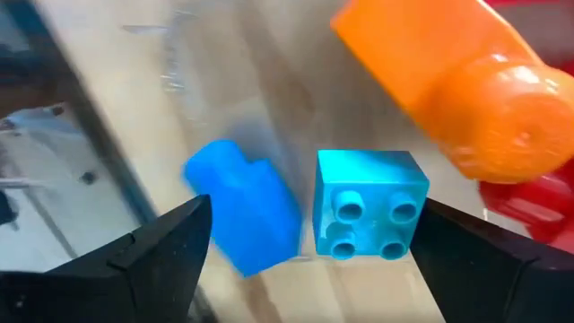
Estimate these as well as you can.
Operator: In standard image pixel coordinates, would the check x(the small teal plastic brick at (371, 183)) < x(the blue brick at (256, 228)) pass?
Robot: No
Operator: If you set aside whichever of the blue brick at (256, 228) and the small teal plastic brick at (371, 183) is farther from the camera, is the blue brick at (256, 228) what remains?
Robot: No
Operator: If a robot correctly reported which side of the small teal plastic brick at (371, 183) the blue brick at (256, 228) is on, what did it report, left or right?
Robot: Left
